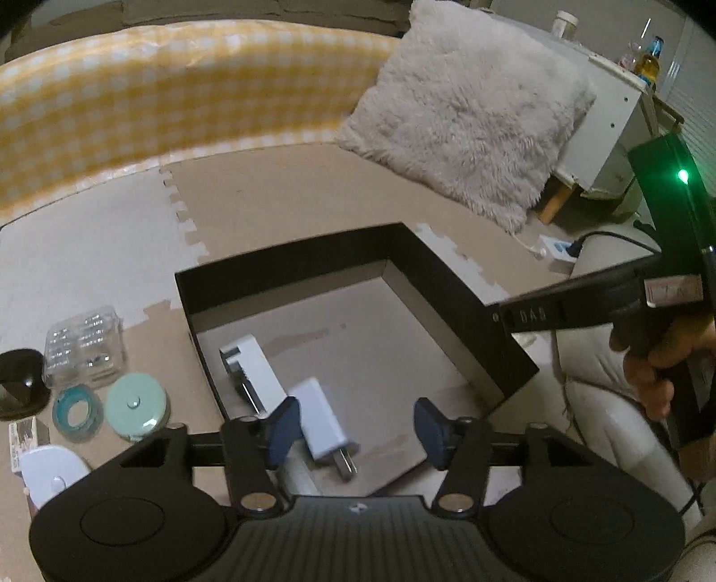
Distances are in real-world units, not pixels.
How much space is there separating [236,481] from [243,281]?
189 mm

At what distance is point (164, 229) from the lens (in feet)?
1.03

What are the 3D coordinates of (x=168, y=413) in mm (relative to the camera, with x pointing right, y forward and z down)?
(-128, 196, 59)

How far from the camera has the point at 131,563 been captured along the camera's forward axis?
35mm

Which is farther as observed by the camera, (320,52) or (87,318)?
(320,52)

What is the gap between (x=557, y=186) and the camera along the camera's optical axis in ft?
1.77

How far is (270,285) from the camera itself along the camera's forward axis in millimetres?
253

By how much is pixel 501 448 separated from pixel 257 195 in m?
0.40

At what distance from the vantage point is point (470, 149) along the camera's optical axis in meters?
0.43

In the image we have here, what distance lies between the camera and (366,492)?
0.652 ft

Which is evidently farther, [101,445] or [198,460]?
[101,445]

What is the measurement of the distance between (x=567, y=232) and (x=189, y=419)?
740 mm

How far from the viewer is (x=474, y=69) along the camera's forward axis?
0.38m

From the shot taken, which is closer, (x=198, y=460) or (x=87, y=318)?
(x=198, y=460)

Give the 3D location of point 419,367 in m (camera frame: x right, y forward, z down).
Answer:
(0.051, 0.272, 0.034)

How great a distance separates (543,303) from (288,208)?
32.1 cm

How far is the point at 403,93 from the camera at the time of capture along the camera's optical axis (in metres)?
0.44

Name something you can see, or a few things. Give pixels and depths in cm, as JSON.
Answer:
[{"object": "white plastic bracket", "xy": [250, 366], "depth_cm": 18.1}, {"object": "mint round case", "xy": [136, 405], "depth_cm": 18.4}, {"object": "white charger", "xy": [321, 420], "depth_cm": 18.8}, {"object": "foam mat", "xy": [90, 264], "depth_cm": 25.9}]
